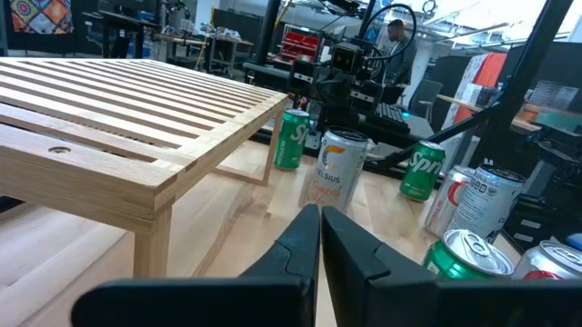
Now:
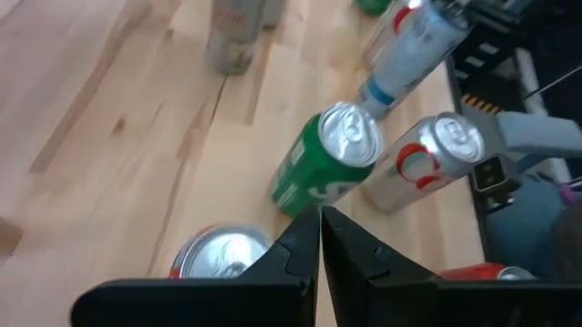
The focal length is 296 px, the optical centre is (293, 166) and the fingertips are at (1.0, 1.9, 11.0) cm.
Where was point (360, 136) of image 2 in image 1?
[487, 252]
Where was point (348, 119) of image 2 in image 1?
[470, 238]
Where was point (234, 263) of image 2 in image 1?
out of view
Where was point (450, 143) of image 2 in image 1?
[573, 264]
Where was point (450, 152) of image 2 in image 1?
[579, 270]
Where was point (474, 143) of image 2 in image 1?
out of view
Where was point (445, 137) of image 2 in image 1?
[565, 261]
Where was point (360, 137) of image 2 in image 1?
[487, 253]
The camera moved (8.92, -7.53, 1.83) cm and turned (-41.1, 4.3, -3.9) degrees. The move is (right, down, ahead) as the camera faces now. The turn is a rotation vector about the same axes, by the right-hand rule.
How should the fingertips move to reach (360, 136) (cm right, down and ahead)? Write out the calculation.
In image 1: (487, 252)
Lens distortion: small
With the camera's turn undone = (487, 252) rotated by (41.1, -4.3, 3.9) degrees = (465, 43)
Disparity in x = 465 - 360 = 105 px
Pixels from centre = 465 - 293 = 172 px
Depth = (focal length × move right - pixels from centre × move ahead) / disparity = (296 × 8.92 - 172 × 1.83) / 105 = (2640.32 - 314.76) / 105 = 2325.56 / 105 = 22.1 cm
Right of the camera = (x - centre x) × depth / focal length = (360 - 293) × 22.1 / 296 = 5.0 cm
Down from the camera = (y - centre y) × depth / focal length = (136 - 166) × 22.1 / 296 = -2.2 cm
Offset = (right, down, depth) - fingertips = (5.0, -2.2, 22.1) - (1.0, 1.9, 11.0) = (4.0, -4.1, 11.1) cm
Between the fingers? no
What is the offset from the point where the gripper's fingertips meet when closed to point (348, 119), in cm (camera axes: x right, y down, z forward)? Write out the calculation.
In image 1: (470, 238)
Lens distortion: small
With the camera's turn undone = (470, 238) rotated by (41.1, -4.3, 3.9) degrees = (455, 27)
Disparity in x = 455 - 348 = 107 px
Pixels from centre = 455 - 293 = 162 px
Depth = (focal length × move right - pixels from centre × move ahead) / disparity = (296 × 8.92 - 162 × 1.83) / 107 = (2640.32 - 296.46) / 107 = 2343.86 / 107 = 21.9 cm
Right of the camera = (x - centre x) × depth / focal length = (348 - 293) × 21.9 / 296 = 4.1 cm
Down from the camera = (y - centre y) × depth / focal length = (119 - 166) × 21.9 / 296 = -3.5 cm
Offset = (right, down, depth) - fingertips = (4.1, -3.5, 21.9) - (1.0, 1.9, 11.0) = (3.1, -5.4, 10.9) cm
Between the fingers? no
